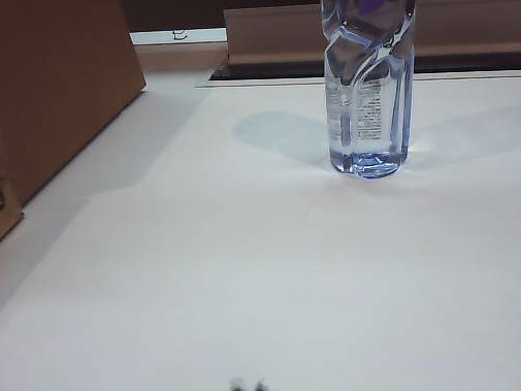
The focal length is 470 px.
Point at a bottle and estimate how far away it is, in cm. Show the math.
Pixel: (368, 68)
Edges: (324, 71), (413, 71)
Size in pixels = 413 − 324 = 89 px
Physical size ≈ 6.1 cm
Distance = focal length × physical size ÷ size in pixels = 470 × 6.1 ÷ 89 = 32.2 cm
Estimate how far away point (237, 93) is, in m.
0.511
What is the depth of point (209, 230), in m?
0.325
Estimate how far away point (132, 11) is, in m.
0.652
